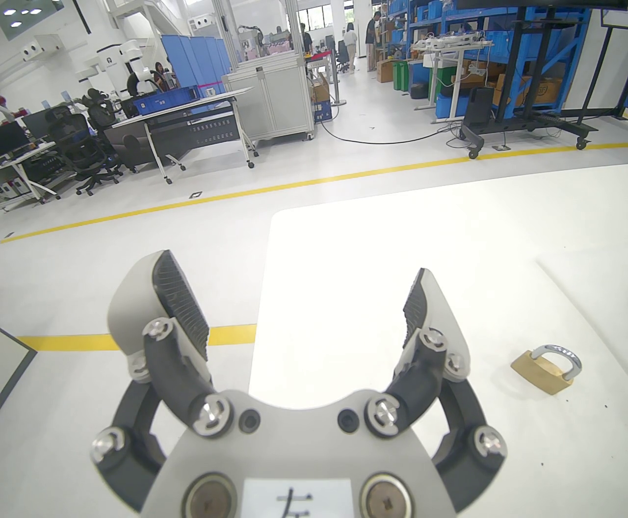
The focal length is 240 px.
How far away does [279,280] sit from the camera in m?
0.385

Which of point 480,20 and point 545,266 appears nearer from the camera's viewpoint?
point 545,266

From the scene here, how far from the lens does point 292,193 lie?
6.963 ft

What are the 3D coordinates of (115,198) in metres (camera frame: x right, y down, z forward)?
(-2.379, -0.749, 2.821)

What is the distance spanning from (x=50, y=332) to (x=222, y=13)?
345.5 cm

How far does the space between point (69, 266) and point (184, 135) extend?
1818 millimetres

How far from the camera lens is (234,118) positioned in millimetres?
2606

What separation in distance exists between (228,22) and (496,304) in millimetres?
3701

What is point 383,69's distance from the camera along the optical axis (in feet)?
18.522

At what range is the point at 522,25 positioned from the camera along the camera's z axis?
4.946 feet

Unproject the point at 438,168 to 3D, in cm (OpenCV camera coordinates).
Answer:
(114.9, -77.9, 199.4)

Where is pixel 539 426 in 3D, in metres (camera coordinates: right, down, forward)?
(0.224, 0.161, 0.201)

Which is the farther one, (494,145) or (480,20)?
(480,20)

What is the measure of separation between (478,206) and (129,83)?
14.042 ft

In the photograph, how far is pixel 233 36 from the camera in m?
2.598

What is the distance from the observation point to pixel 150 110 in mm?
2412

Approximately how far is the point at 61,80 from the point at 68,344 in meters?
5.814

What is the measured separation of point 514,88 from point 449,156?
1.118 metres

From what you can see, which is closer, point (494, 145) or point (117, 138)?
point (494, 145)

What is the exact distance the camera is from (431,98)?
11.279 feet

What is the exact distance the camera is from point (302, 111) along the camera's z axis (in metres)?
3.075

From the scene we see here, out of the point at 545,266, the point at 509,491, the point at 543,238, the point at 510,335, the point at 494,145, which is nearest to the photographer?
the point at 509,491

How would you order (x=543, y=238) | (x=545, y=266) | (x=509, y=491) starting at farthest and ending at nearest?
(x=543, y=238) → (x=545, y=266) → (x=509, y=491)
